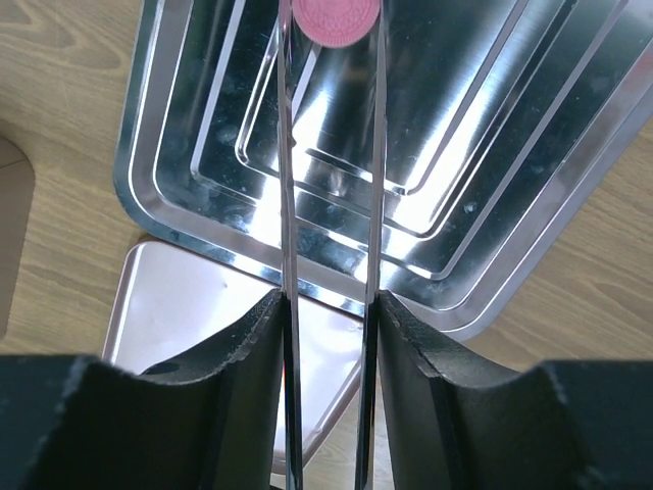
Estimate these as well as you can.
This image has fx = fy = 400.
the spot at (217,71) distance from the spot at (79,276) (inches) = 7.0
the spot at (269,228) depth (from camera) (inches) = 10.0
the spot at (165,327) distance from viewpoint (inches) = 11.5
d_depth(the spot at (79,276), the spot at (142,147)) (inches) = 1.8
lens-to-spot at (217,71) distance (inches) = 8.6
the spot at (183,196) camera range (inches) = 9.8
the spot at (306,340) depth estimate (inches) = 11.3
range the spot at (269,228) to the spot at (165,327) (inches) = 4.6
